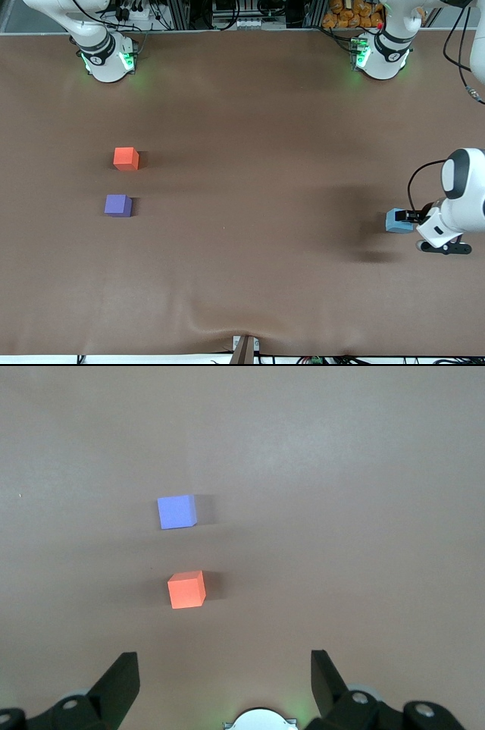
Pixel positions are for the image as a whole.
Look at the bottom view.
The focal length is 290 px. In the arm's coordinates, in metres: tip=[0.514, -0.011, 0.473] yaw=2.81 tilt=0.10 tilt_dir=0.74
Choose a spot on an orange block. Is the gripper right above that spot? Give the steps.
Orange block: at (187, 589)
Where the gripper would land: (248, 531)
Offset right in the picture ≈ -0.122 m
Offset up in the picture ≈ -0.110 m
Picture right, in the arm's axes = (cos(yaw), sin(yaw)) = (cos(2.81), sin(2.81)) = (-0.946, 0.326)
Picture up, in the arm's axes = (-sin(yaw), cos(yaw)) = (-0.326, -0.946)
Move = offset right · picture right + offset up · picture up = -0.122 · (-0.946, 0.326) + (-0.110) · (-0.326, -0.946) = (0.151, 0.064) m
Target = tip + move = (0.514, -0.011) + (0.151, 0.064) = (0.665, 0.053) m
Distance to move = √(0.151² + 0.064²) = 0.164 m
Lined up (within 0.02 m)? 0.164 ≥ 0.02, so no
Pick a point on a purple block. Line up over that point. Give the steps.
Purple block: at (176, 512)
Where the gripper would land: (248, 531)
Offset right in the picture ≈ -0.135 m
Offset up in the picture ≈ 0.045 m
Picture right, in the arm's axes = (cos(yaw), sin(yaw)) = (cos(2.81), sin(2.81)) = (-0.946, 0.326)
Picture up, in the arm's axes = (-sin(yaw), cos(yaw)) = (-0.326, -0.946)
Move = offset right · picture right + offset up · picture up = -0.135 · (-0.946, 0.326) + 0.045 · (-0.326, -0.946) = (0.113, -0.087) m
Target = tip + move = (0.514, -0.011) + (0.113, -0.087) = (0.627, -0.098) m
Distance to move = √(0.113² + (-0.087)²) = 0.143 m
Lined up to begin with (within 0.02 m)? 0.143 ≥ 0.02, so no
